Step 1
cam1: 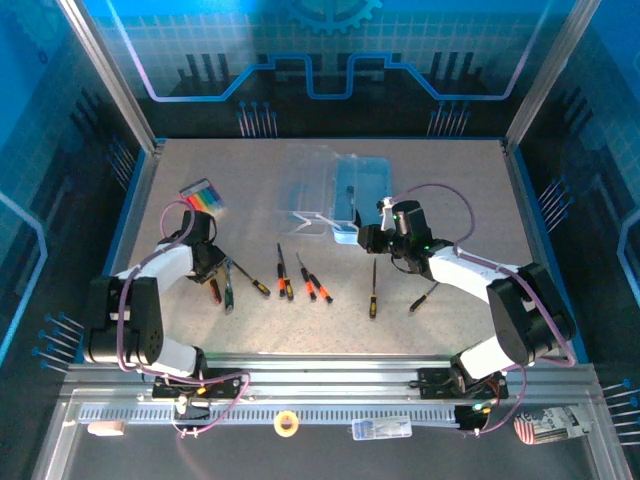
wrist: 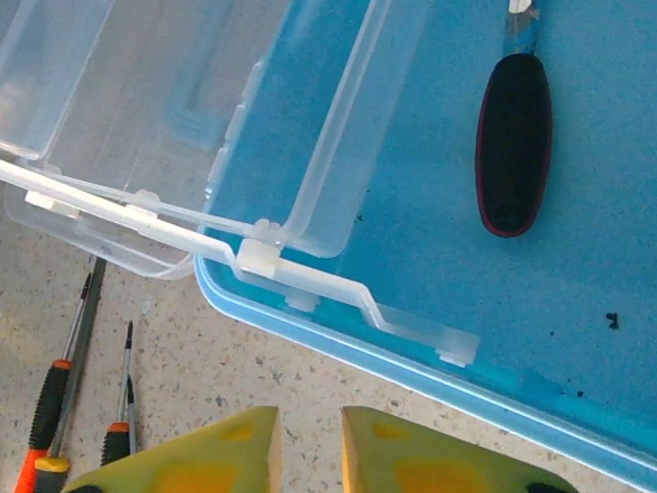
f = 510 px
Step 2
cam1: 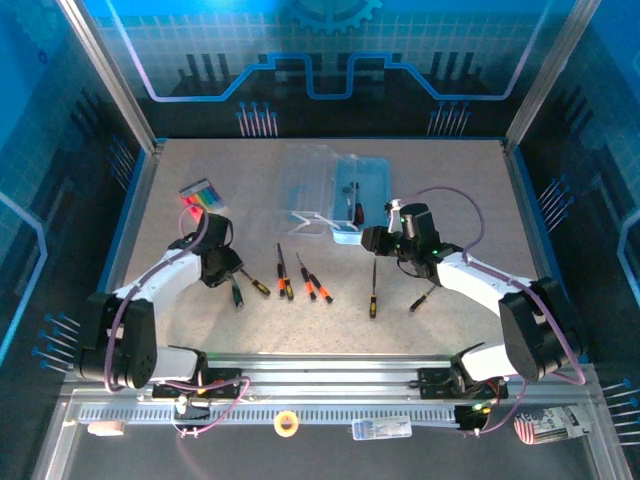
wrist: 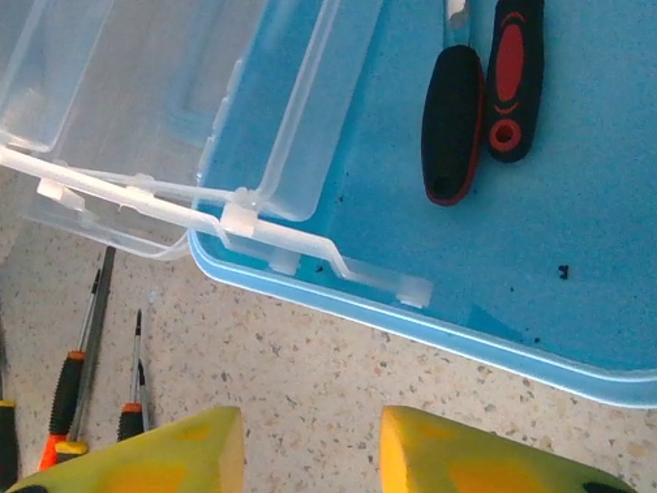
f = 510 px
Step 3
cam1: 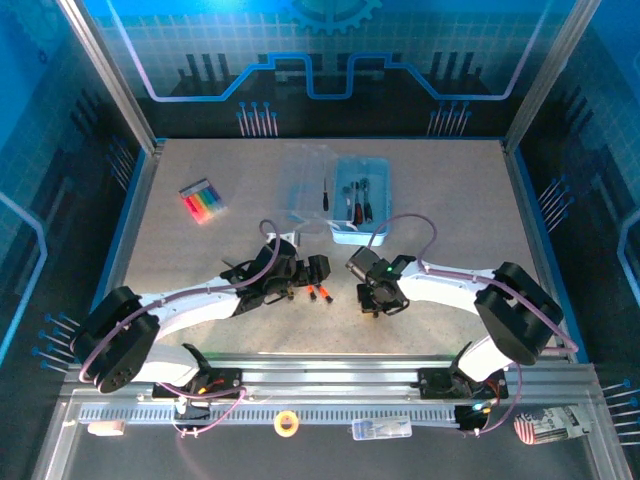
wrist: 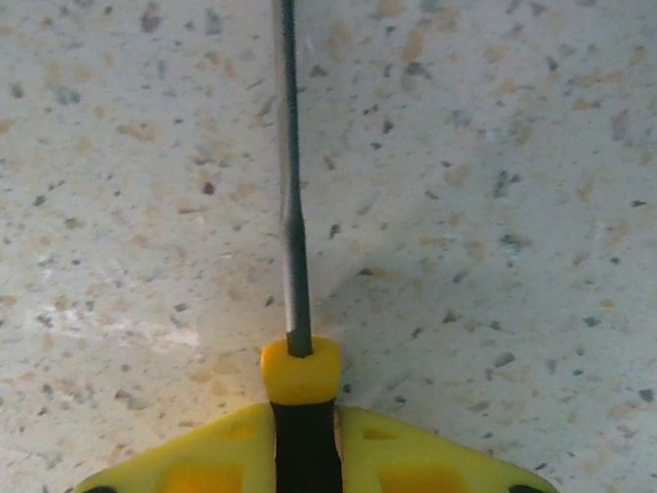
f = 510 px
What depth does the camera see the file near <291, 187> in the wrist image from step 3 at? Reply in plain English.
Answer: The image puts the file near <291, 187> in the wrist image from step 3 at a depth of 8.3 centimeters.
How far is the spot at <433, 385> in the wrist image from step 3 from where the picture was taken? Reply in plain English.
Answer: The spot at <433, 385> in the wrist image from step 3 has a depth from the camera of 9.2 centimeters.
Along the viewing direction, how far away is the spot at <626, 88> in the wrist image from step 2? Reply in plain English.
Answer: The camera is separated from the spot at <626, 88> in the wrist image from step 2 by 18.2 centimeters.
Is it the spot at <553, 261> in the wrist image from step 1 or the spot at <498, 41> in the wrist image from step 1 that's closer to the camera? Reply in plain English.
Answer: Looking at the spot at <553, 261> in the wrist image from step 1 and the spot at <498, 41> in the wrist image from step 1, the camera sits closer to the spot at <553, 261> in the wrist image from step 1.
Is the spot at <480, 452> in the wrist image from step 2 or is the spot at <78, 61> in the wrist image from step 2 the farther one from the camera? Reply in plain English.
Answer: Of the spot at <480, 452> in the wrist image from step 2 and the spot at <78, 61> in the wrist image from step 2, the more remote from the camera is the spot at <78, 61> in the wrist image from step 2.
